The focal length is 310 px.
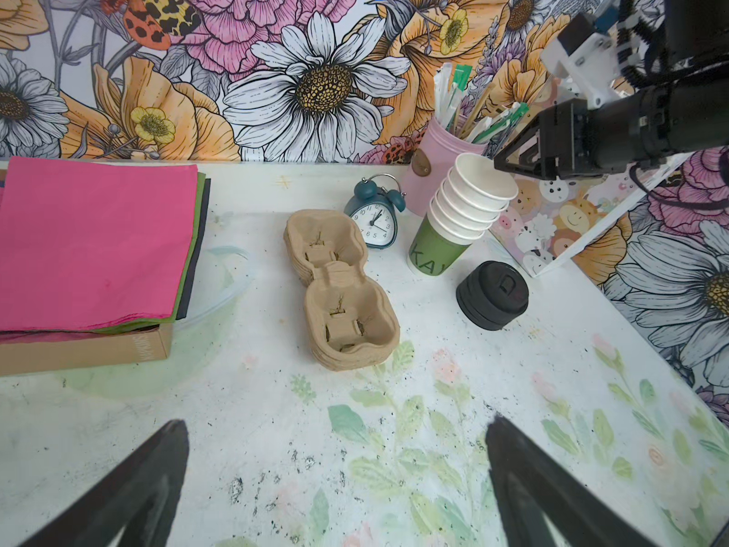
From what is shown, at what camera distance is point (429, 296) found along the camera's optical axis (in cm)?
50.1

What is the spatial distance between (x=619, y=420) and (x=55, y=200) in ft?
2.580

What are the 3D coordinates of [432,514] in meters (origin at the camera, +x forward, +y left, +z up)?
(0.326, -0.067, -0.228)

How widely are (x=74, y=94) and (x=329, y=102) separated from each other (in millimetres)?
384

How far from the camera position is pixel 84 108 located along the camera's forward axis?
1.323 feet

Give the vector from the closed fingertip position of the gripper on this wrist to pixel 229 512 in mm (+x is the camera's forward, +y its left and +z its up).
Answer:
(171, 110, -148)

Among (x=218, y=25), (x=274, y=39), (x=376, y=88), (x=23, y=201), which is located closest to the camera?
(x=23, y=201)

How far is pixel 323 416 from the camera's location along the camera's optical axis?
340mm

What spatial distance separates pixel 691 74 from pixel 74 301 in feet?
1.822

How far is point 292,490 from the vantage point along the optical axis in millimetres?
293

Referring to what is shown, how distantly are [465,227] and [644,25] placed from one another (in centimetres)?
23.0

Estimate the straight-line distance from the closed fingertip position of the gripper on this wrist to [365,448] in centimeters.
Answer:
27.4

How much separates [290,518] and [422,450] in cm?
15.5

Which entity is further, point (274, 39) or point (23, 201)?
point (274, 39)

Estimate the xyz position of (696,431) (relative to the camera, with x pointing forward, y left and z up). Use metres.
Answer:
(0.530, -0.510, -0.228)

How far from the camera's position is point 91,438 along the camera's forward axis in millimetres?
258

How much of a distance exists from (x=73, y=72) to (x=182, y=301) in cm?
35.8

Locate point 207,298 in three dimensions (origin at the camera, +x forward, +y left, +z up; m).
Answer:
(0.368, 0.197, -0.029)

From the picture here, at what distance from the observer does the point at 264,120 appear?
527 millimetres

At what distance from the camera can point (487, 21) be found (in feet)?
1.875

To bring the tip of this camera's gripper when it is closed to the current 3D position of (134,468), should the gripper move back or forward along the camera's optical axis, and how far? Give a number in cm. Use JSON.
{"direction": "back", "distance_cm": 2.6}

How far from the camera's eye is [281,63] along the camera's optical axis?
47.3cm

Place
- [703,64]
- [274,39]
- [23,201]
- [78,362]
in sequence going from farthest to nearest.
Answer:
[274,39] > [23,201] > [78,362] > [703,64]

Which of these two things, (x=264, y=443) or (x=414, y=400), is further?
(x=414, y=400)

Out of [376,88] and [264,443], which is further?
[376,88]

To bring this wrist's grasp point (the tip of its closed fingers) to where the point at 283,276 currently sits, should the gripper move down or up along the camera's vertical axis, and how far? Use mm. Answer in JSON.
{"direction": "up", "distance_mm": 44}

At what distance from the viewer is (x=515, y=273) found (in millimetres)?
514
